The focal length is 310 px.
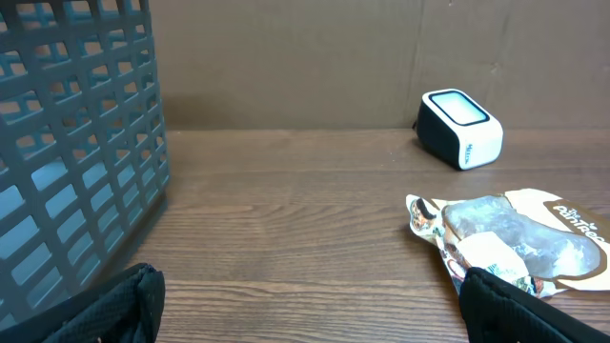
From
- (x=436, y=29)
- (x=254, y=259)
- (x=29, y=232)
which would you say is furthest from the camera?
(x=436, y=29)

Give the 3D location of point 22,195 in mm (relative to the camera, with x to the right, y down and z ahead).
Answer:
(-177, 14, 191)

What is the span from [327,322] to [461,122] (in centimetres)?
35.7

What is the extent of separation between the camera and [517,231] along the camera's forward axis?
306 millimetres

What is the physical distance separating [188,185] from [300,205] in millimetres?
175

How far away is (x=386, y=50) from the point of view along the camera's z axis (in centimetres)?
55.0

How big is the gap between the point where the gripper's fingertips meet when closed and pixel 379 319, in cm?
20.4

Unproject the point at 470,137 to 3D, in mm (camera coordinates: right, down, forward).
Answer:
(239, -51, 450)

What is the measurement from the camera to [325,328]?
10.19 inches

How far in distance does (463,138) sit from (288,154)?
0.275 metres

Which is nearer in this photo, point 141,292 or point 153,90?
point 141,292

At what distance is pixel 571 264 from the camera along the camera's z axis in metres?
0.278

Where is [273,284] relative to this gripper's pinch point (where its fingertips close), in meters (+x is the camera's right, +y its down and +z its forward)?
(-0.031, 0.074, 0.203)

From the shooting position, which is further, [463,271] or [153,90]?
[153,90]

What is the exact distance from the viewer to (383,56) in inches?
21.87

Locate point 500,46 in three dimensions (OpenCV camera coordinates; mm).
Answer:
(339, -221, 534)

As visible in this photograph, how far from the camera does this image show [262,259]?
327mm

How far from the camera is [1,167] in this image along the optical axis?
18.7cm

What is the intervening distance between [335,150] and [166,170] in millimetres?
275

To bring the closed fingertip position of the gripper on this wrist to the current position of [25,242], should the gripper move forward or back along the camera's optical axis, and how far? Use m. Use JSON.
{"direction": "forward", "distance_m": 0.099}

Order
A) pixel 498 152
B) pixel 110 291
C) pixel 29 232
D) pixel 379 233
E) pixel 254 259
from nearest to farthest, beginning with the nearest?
1. pixel 110 291
2. pixel 29 232
3. pixel 254 259
4. pixel 379 233
5. pixel 498 152

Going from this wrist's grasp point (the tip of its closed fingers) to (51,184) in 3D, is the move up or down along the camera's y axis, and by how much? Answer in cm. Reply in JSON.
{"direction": "up", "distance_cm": 2.6}

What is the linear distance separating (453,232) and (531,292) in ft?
0.252

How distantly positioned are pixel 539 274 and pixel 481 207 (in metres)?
0.084

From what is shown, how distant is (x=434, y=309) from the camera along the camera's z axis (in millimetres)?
272

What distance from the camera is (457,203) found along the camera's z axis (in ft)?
1.121

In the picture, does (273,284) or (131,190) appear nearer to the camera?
(273,284)
